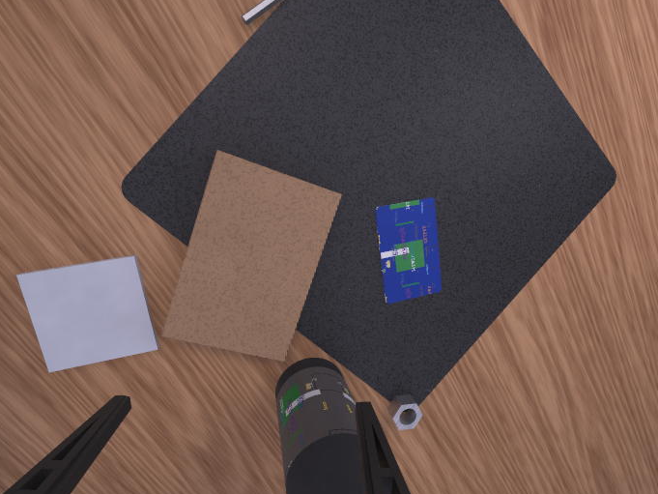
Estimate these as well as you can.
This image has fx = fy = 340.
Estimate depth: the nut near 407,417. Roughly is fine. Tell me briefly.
Approximately 13 inches.
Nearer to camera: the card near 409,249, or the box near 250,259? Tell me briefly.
The box is closest.
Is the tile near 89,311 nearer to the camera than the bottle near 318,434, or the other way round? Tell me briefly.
The closer one is the bottle.
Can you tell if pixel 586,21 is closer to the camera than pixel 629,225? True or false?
true
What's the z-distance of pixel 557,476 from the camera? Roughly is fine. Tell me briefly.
I'd estimate 15 inches.
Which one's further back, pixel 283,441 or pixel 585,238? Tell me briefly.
My answer is pixel 585,238.
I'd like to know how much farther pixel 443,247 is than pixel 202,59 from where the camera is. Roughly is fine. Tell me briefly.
3 inches, approximately.
